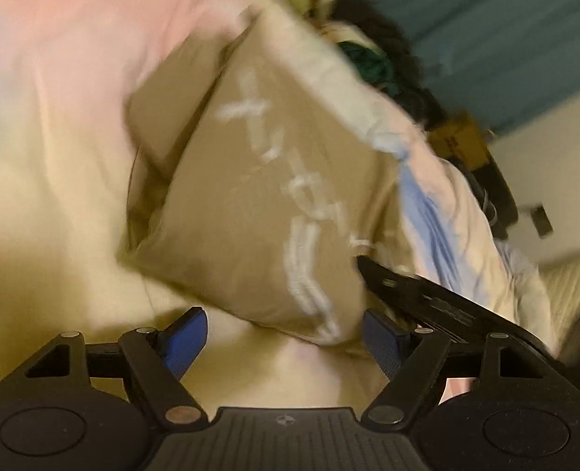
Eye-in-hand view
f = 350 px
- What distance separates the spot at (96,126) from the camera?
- Approximately 15.6 cm.
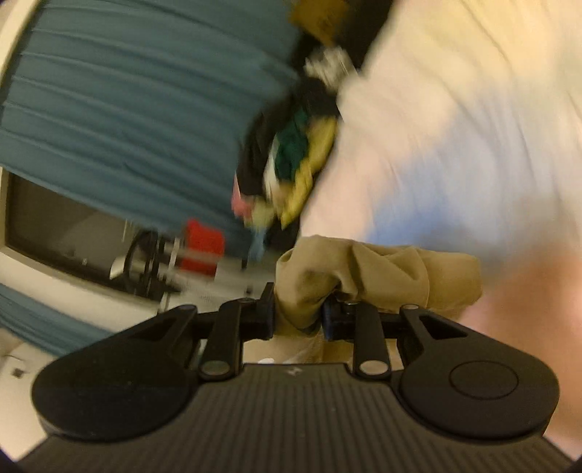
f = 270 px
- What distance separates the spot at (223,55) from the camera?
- Approximately 119.0 cm.
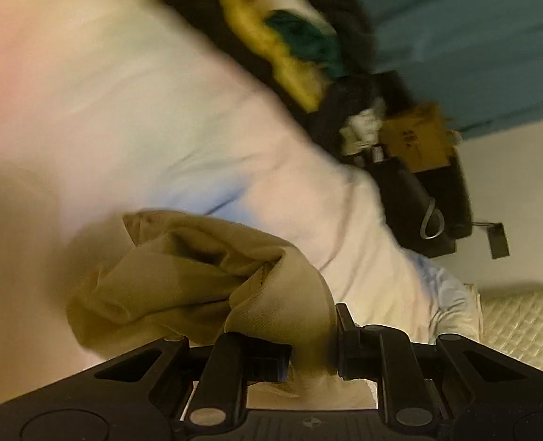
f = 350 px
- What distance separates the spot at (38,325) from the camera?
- Approximately 21.1 cm.
